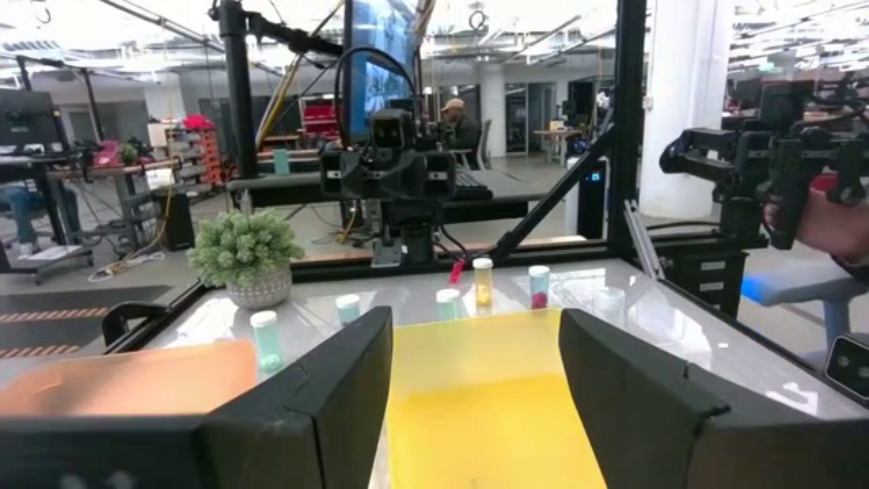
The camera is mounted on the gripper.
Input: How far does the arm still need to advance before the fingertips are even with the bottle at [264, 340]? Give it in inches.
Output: around 12.0 inches
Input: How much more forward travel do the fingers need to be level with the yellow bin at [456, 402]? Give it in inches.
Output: around 9.3 inches
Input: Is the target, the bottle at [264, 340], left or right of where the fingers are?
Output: left
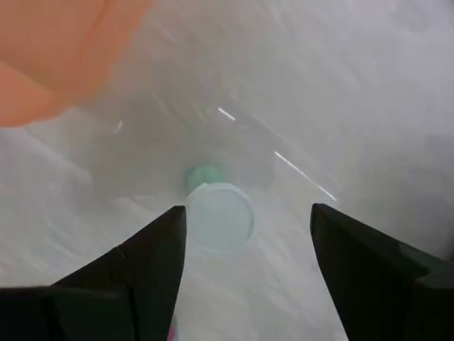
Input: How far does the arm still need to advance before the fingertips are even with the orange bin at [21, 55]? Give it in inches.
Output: around 2.7 inches
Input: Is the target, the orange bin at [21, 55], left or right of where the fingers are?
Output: left
